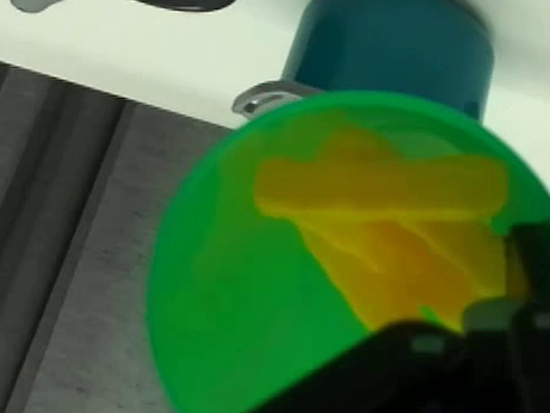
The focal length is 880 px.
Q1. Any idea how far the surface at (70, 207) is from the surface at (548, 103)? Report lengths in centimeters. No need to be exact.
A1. 75

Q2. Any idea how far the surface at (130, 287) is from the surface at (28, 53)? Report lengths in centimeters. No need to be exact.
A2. 48

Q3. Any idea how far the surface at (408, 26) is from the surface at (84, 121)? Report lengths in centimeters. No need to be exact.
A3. 78

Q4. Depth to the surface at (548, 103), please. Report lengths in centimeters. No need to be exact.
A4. 51

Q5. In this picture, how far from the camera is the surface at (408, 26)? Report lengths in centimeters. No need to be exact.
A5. 42

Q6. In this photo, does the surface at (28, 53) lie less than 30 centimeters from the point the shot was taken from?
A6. No.

